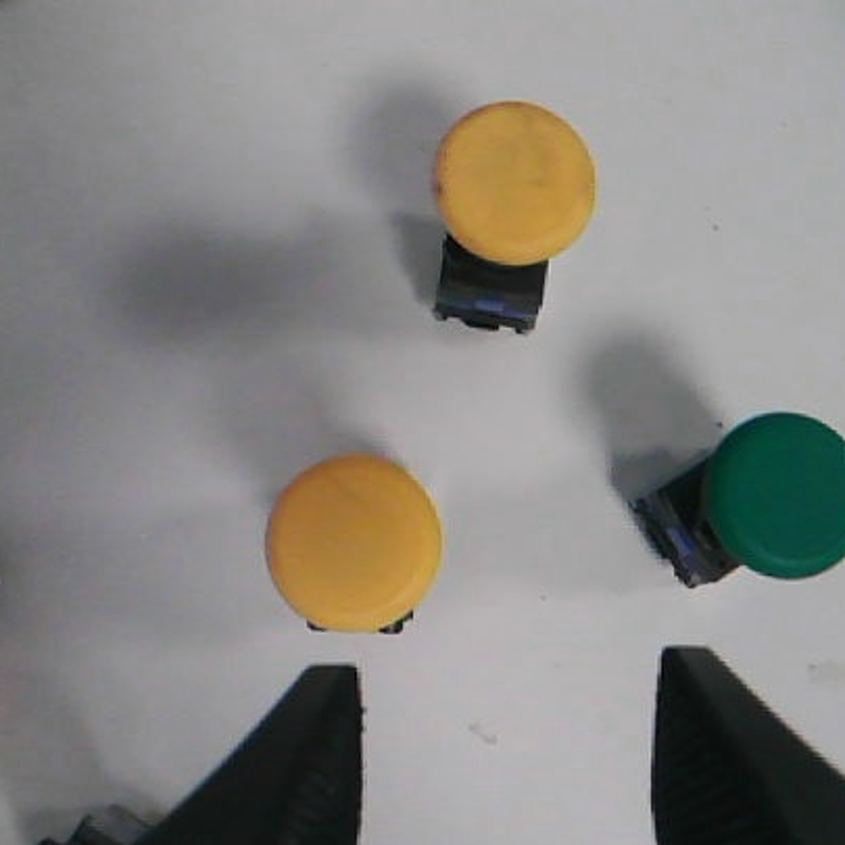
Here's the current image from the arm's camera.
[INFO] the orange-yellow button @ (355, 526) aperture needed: 3.8 cm
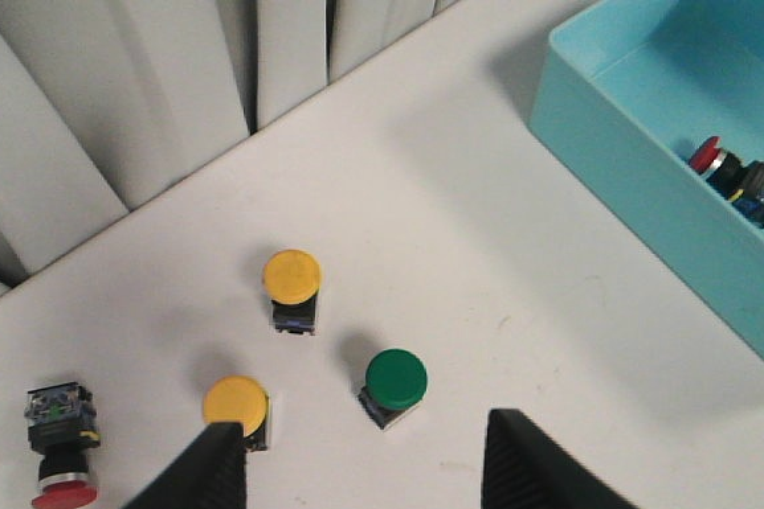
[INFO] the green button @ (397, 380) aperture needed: 3.8 cm
